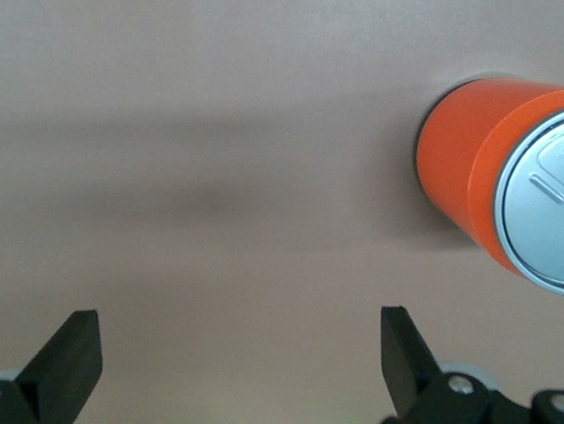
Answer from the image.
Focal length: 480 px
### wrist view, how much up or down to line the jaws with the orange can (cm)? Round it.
up 1

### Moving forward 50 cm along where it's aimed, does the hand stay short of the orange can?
no

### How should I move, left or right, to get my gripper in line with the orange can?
right

